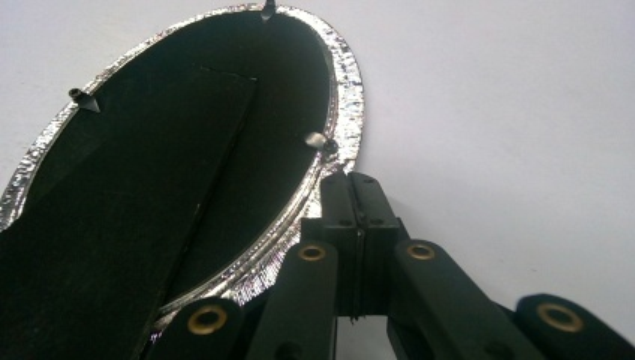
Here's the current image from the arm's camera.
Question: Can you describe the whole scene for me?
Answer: An oval object with a shiny, textured silver rim and a dark backing fills the left side of the view, with a long black flap across it and small metal clips around its edge. Your black gripper, with brass-coloured rings at its joints, reaches in from the bottom with its fingers together at the rim. The background is a plain, pale surface.

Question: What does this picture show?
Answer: It shows your black gripper at the edge of an oval, silver-rimmed object with a black back, which looks like the rear of a picture frame or small mirror.

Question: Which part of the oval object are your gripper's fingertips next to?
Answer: They are next to its shiny silver rim, on the lower right side.

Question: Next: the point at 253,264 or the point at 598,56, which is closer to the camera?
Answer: The point at 253,264.

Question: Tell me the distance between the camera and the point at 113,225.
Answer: About 9.7 centimetres.

